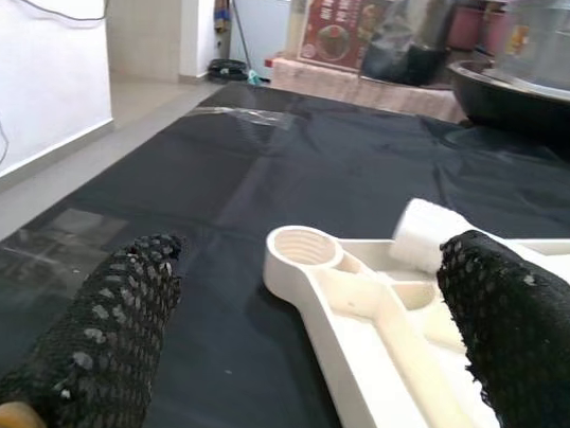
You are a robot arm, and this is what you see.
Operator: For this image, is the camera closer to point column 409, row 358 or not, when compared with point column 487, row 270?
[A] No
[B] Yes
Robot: A
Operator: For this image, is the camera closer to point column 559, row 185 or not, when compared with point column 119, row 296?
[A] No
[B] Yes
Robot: A
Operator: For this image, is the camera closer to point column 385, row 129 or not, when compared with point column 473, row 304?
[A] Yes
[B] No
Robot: B
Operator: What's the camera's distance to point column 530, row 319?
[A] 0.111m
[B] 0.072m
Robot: B
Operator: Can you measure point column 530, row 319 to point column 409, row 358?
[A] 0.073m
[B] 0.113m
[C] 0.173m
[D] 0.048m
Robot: C
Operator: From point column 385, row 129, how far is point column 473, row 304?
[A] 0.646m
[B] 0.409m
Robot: A
